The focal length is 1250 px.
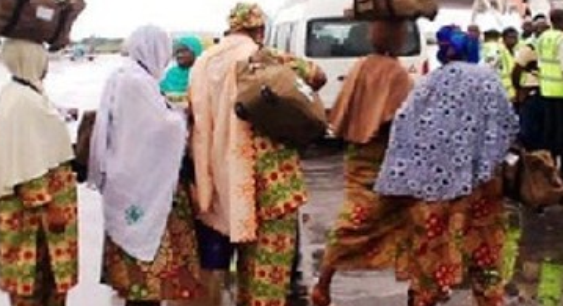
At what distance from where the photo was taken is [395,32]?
6.28 metres

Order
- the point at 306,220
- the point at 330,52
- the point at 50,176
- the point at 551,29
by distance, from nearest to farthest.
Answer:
1. the point at 50,176
2. the point at 306,220
3. the point at 551,29
4. the point at 330,52

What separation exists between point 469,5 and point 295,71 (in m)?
14.6

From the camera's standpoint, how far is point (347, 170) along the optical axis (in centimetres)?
653

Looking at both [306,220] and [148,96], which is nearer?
[148,96]

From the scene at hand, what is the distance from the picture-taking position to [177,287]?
5996 mm

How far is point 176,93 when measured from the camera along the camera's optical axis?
30.9 feet

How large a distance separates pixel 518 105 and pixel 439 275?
690cm

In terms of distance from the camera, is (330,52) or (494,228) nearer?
(494,228)

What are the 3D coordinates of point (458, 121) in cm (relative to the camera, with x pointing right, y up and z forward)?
(85, 15, 602)

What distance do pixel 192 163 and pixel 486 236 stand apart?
1499mm

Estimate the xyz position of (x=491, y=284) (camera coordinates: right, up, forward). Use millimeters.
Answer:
(1040, -650, 6253)

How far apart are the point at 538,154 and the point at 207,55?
5.85 ft

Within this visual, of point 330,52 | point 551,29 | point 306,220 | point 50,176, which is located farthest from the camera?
point 330,52

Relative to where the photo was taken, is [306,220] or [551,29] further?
[551,29]

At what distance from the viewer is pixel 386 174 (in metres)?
6.11

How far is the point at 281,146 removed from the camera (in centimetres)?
594

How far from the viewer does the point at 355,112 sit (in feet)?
20.8

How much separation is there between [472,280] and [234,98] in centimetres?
153

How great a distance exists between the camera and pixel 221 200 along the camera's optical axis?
6011 mm

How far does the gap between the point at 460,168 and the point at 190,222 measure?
1.34m

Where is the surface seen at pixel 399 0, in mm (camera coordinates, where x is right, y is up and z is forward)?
(583, 754, 6173)

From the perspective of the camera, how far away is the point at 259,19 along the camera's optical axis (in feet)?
20.6
